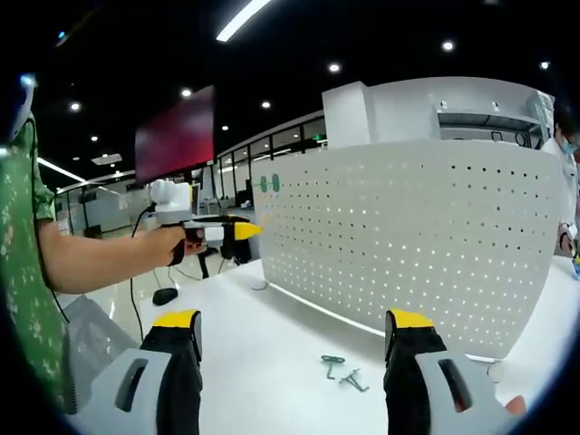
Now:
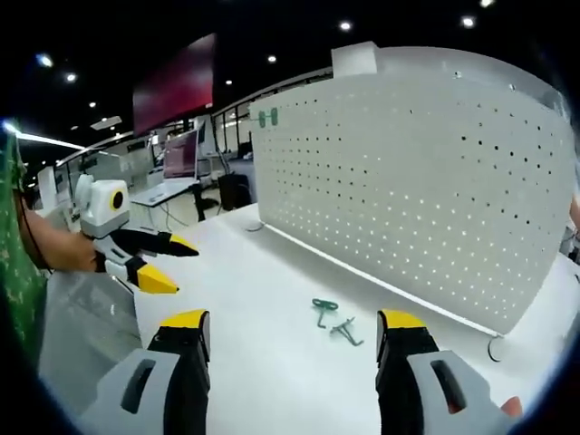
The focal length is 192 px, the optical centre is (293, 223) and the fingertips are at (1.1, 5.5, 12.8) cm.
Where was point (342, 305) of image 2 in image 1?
[348, 358]
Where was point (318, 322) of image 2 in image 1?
[327, 374]
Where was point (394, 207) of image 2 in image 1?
[393, 257]
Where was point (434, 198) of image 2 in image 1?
[429, 245]
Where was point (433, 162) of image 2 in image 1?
[427, 214]
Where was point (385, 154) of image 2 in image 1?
[382, 208]
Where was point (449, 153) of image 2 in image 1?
[441, 201]
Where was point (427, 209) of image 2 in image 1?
[423, 256]
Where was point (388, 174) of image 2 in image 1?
[385, 227]
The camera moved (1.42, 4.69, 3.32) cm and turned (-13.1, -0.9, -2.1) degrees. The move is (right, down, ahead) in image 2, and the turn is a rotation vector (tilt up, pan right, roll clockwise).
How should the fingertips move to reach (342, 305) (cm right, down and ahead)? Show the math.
Match in image 1: (348, 358)
Lens distortion: too large to triangulate
Depth ≈ 29.7 cm
Right of the camera ≈ 8.4 cm
Down from the camera ≈ 13.8 cm
From the fingertips = (right, down, depth) - fingertips = (8.4, 13.8, 29.7) - (1.1, 5.5, 12.8) = (7.3, 8.3, 16.9) cm
Would closing now pinch that exact spot? no
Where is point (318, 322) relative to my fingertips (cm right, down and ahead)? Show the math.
Match in image 1: (327, 374)
Lens distortion: too large to triangulate
Depth ≈ 26.8 cm
Right of the camera ≈ 3.9 cm
Down from the camera ≈ 15.3 cm
From the fingertips = (right, down, depth) - fingertips = (3.9, 15.3, 26.8) - (1.1, 5.5, 12.8) = (2.8, 9.8, 14.0) cm
Would closing now pinch that exact spot? no
